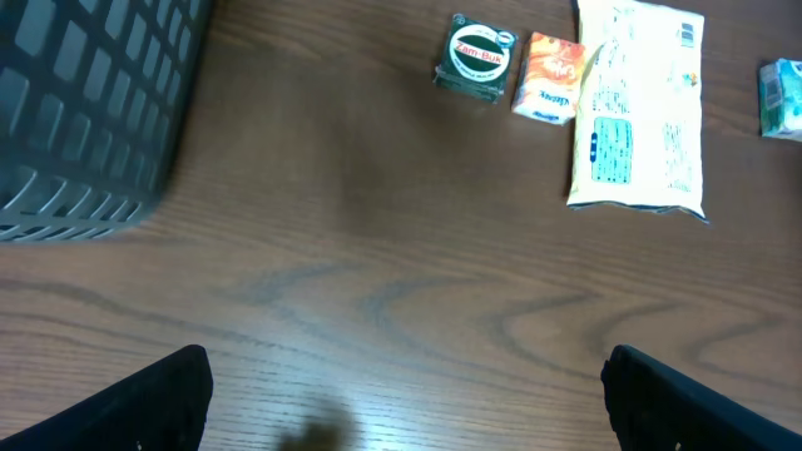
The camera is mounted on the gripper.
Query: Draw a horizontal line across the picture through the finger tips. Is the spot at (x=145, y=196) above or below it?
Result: Above.
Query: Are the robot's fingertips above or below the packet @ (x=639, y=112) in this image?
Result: Below.
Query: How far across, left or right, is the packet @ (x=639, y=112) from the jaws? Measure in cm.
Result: Right by 21.2 centimetres.
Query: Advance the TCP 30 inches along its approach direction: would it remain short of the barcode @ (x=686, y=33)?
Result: No.
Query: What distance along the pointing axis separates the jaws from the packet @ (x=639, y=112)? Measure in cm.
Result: 30.1 centimetres.
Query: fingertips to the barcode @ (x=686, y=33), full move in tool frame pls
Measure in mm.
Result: Right by 264 millimetres; up by 69 millimetres; forward by 348 millimetres.
